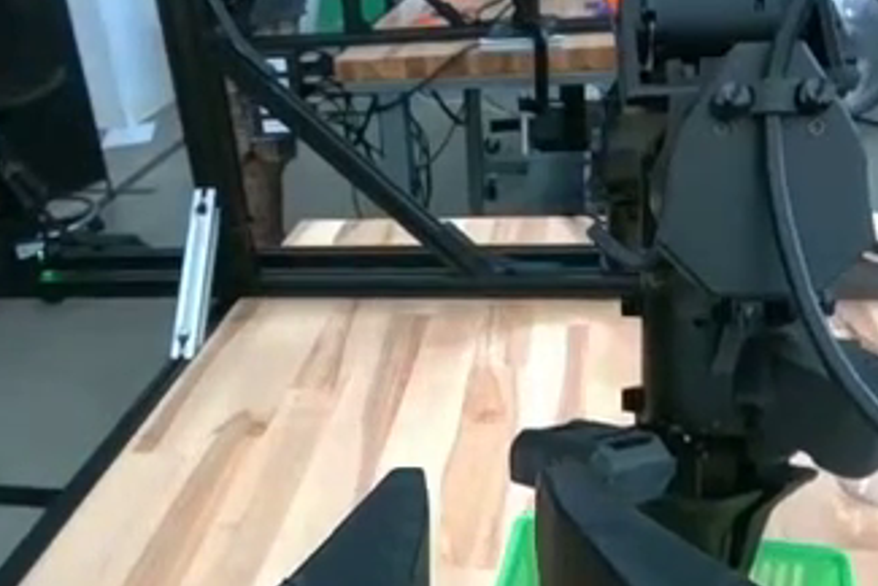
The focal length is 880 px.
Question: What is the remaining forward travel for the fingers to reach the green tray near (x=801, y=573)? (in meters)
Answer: 0.246 meters

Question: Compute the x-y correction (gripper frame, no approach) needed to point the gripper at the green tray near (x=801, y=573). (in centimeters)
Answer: Right 16.6 centimeters and down 17.5 centimeters

